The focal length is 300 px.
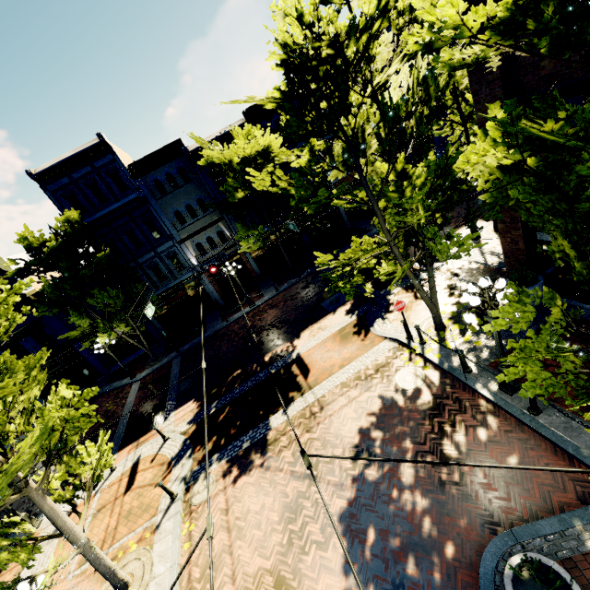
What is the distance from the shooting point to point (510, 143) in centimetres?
349

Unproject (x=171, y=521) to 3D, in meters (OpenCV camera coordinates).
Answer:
(-4.01, 7.38, 9.62)

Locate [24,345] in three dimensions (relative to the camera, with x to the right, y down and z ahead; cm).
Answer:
(-2002, 372, 2183)

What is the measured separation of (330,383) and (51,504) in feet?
28.9

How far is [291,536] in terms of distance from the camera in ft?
25.3

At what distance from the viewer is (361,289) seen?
54.9 feet

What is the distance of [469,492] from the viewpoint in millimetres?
6746

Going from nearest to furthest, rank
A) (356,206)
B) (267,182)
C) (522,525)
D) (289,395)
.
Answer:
1. (522,525)
2. (267,182)
3. (356,206)
4. (289,395)

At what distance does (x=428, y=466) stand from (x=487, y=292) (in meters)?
4.64

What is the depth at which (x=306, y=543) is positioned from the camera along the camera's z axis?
7422 mm

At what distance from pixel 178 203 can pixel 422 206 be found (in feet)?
66.2

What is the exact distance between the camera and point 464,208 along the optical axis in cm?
1928

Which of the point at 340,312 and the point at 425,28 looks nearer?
the point at 425,28

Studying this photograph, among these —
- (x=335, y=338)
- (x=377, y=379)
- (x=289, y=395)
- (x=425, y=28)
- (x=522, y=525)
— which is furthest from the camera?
(x=335, y=338)

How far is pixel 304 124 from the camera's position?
7.57 metres

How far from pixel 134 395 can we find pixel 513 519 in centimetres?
1974

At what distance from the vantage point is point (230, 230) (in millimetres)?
24141

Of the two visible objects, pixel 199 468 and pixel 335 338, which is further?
pixel 335 338

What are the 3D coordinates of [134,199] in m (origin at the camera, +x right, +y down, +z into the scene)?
(-11.54, -6.84, 21.16)

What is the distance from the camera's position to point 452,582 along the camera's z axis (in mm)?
5715

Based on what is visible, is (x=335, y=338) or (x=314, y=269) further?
(x=314, y=269)

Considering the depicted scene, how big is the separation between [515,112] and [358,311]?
1217 cm

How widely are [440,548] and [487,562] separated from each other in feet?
2.88
